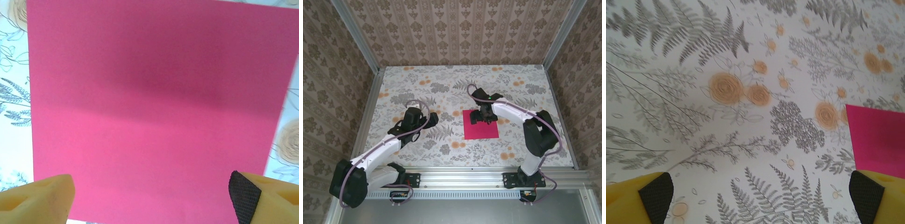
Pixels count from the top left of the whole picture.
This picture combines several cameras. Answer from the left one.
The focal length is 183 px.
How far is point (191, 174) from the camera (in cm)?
15.0
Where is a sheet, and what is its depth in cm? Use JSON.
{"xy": [154, 117], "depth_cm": 13.9}
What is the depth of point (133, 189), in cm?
15.5
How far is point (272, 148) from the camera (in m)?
0.142
